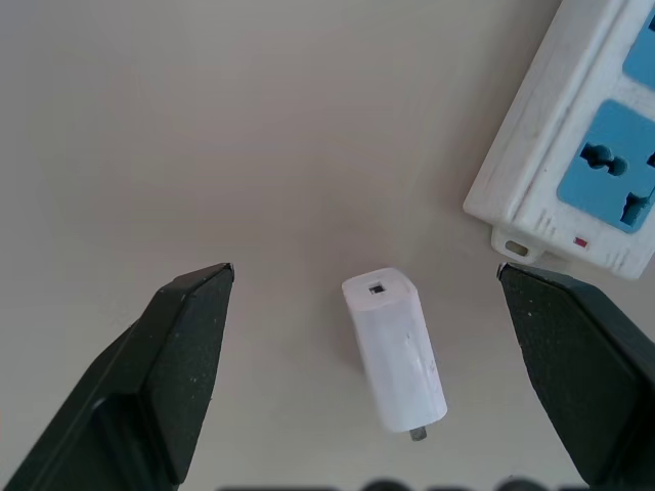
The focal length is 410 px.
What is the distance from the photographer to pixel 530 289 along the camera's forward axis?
0.089 m

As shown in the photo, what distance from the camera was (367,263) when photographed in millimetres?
165

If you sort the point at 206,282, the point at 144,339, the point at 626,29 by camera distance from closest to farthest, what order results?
the point at 144,339 → the point at 206,282 → the point at 626,29

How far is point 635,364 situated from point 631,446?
0.042 feet

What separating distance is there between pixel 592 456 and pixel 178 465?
0.071 meters

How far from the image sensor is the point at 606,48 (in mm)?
122

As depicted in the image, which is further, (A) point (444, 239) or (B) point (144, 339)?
(A) point (444, 239)

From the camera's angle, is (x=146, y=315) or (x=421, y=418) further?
(x=421, y=418)

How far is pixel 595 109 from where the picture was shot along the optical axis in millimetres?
126

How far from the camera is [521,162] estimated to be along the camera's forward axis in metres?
0.134

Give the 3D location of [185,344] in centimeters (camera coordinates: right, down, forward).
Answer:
(-2.5, 1.7, 7.1)

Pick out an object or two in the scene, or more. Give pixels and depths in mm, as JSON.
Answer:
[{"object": "white charger", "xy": [393, 349], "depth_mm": 141}]

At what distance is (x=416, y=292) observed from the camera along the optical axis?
0.458 ft

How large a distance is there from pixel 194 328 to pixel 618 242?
13.9 cm

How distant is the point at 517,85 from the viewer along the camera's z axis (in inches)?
6.06

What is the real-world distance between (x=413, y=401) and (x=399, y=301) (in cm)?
3.9

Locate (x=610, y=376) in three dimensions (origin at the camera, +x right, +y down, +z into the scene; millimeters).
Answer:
(46, 21, 63)

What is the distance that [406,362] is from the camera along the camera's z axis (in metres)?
0.143
